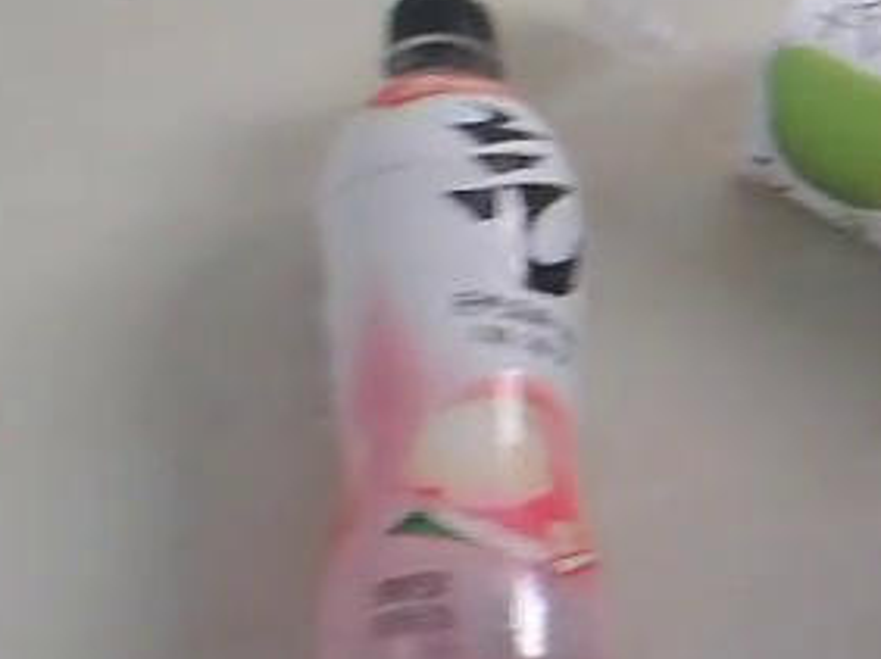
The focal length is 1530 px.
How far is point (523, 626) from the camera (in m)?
0.320
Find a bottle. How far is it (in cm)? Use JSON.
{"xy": [460, 613], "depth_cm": 31.7}
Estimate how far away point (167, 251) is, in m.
0.422
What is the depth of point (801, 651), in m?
0.389
